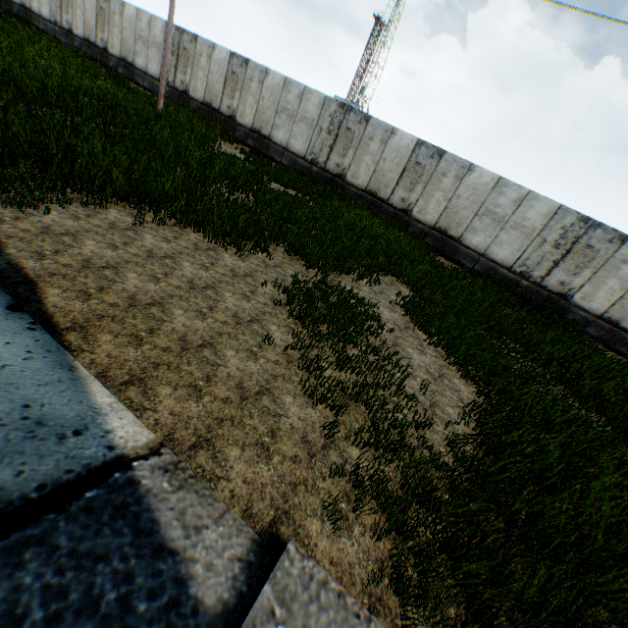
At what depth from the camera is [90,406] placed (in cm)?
284

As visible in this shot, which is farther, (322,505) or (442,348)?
(442,348)

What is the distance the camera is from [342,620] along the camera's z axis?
2.20 meters

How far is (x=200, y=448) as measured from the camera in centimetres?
301

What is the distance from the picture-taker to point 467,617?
105 inches

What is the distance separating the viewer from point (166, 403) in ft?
10.6

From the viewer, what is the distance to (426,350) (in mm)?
6434

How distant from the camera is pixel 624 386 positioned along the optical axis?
331 inches

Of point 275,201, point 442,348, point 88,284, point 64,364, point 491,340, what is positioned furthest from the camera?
point 275,201

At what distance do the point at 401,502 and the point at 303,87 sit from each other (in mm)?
17484

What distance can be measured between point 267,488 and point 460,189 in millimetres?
14070

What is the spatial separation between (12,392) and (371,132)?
15.5 metres

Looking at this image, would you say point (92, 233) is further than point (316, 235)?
No

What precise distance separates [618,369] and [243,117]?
19542 millimetres

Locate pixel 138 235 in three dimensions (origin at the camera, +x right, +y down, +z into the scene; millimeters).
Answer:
(-3149, -1402, 5645)

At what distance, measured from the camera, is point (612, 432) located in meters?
6.46

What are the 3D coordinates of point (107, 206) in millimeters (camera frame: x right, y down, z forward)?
(-3818, -1986, 5805)

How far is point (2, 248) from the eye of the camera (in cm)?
409

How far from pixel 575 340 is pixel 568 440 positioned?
7393mm

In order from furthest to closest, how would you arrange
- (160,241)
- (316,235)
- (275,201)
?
(275,201) > (316,235) > (160,241)

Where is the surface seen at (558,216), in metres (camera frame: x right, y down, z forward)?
(9.37, -3.74, 12.02)

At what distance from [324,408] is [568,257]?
13241mm

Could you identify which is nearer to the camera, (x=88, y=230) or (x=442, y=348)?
(x=88, y=230)
